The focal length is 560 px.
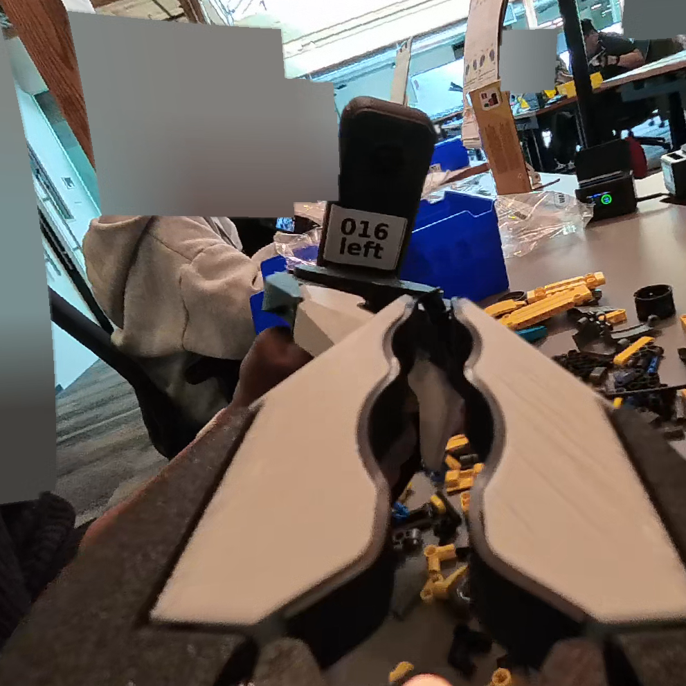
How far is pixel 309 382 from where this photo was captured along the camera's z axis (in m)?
0.105

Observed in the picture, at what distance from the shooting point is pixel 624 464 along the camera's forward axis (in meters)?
0.078

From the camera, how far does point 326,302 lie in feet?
0.650

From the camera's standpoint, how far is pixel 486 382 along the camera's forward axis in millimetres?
99

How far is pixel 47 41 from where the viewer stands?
185.1 cm

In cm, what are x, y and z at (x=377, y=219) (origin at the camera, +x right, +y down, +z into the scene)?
(2.1, -6.1, 28.4)

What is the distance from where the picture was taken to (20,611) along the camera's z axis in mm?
314

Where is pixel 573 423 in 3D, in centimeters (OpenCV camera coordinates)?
(3.9, 1.4, 8.7)

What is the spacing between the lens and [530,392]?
0.095m

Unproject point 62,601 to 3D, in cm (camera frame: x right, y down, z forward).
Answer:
(-3.1, 3.1, 7.2)

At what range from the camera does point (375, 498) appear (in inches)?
3.09

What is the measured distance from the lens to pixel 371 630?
0.239 ft
